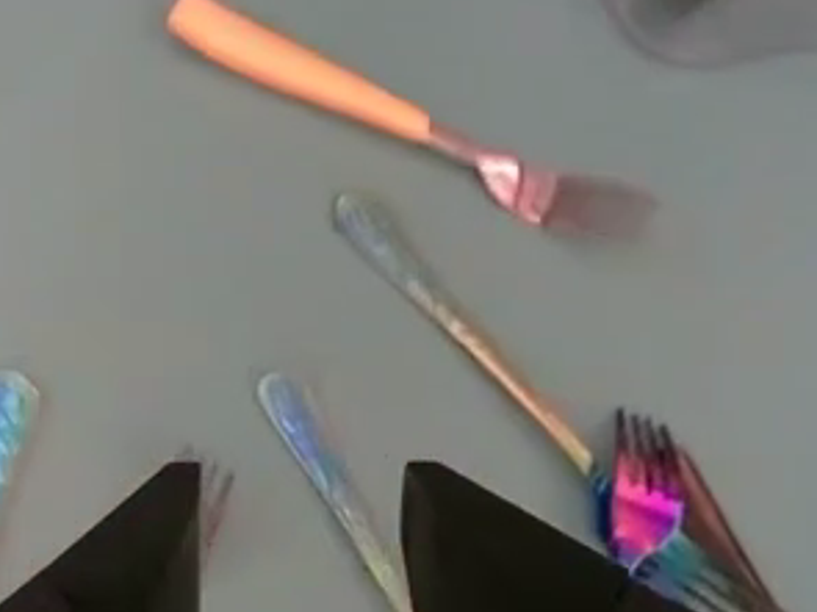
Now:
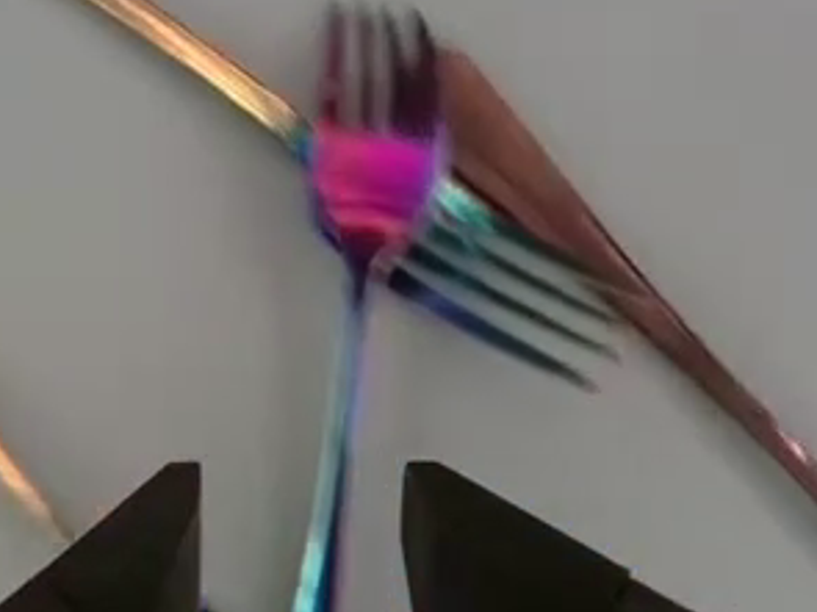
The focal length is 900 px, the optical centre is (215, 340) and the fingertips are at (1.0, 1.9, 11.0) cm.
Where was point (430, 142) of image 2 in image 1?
[673, 501]
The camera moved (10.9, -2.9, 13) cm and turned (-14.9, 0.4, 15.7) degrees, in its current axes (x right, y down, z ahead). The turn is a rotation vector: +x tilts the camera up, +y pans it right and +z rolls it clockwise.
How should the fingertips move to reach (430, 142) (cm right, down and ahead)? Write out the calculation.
In image 1: (673, 501)
Lens distortion: small
Without the rotation = (673, 501) rotated by (14.9, -0.4, -15.7) degrees = (662, 139)
Parallax in x = 662 - 430 = 232 px
Pixels from centre = 662 - 215 = 447 px
Depth = (focal length * move right - pixels from centre * move ahead) / parallax = (900 * 10.9 - 447 * 13) / 232 = (9810 - 5811) / 232 = 3999 / 232 = 17.2 cm
Right of the camera = (x - centre x) * depth / focal length = (430 - 215) * 17.2 / 900 = 4.1 cm
Down from the camera = (y - centre y) * depth / focal length = (142 - 340) * 17.2 / 900 = -3.8 cm
Offset = (right, down, depth) - fingertips = (4.1, -3.8, 17.2) - (1.0, 1.9, 11.0) = (3.1, -5.7, 6.2) cm
Is that point where the fingertips would close? no
